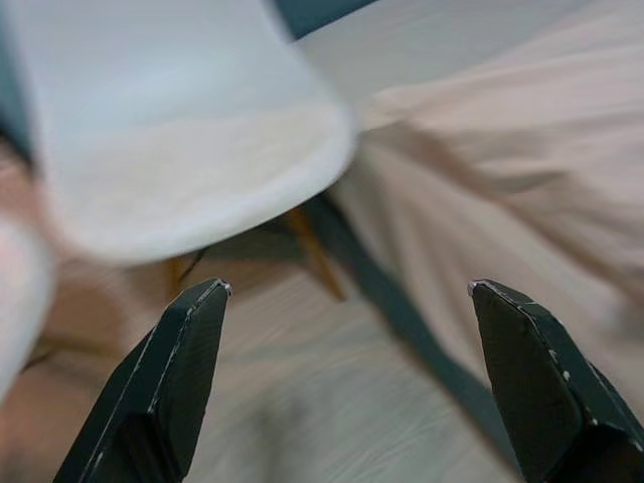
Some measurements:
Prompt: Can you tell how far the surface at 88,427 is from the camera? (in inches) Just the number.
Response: 2.5

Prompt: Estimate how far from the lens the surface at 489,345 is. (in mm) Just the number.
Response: 100

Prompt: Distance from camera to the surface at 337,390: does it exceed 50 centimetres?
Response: Yes

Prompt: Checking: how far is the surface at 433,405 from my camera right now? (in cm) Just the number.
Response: 77.2

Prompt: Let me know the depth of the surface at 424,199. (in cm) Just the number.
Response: 59.6

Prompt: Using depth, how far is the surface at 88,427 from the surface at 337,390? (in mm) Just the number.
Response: 782

